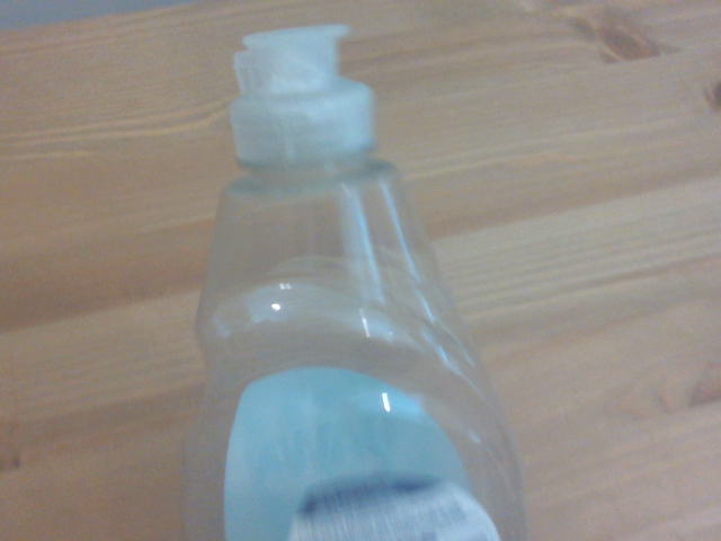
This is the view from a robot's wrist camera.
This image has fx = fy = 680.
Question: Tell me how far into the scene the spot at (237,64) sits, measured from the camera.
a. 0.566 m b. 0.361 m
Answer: b.

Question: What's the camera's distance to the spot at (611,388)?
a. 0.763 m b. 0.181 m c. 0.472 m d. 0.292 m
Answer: d.

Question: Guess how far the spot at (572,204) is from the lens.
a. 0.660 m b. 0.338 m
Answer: b.

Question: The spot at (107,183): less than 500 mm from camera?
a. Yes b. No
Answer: a.

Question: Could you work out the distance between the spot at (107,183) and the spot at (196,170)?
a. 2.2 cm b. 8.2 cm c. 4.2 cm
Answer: c.

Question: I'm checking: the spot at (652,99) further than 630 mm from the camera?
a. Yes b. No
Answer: b.

